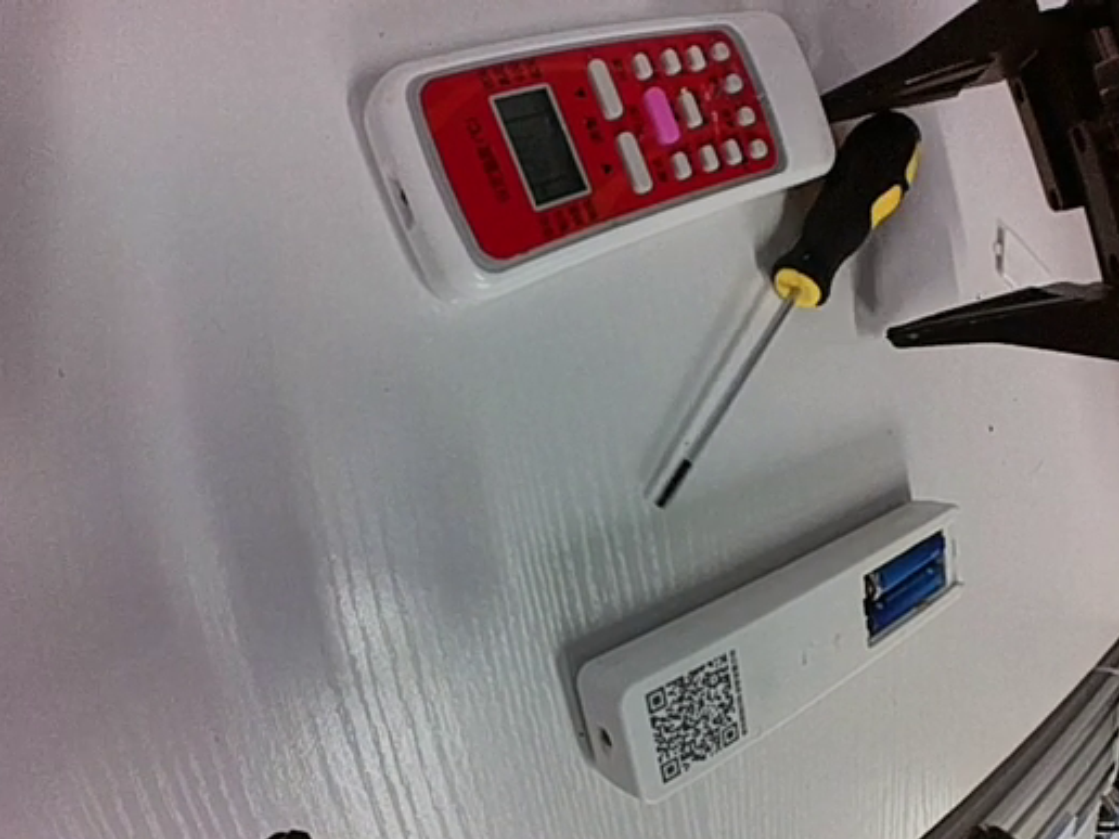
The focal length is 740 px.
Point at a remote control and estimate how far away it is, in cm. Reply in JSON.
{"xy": [777, 666], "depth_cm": 19.0}
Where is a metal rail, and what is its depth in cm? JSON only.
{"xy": [1089, 714], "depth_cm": 39.1}
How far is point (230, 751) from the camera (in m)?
0.130
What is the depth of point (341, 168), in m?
0.134
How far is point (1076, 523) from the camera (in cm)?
36.3
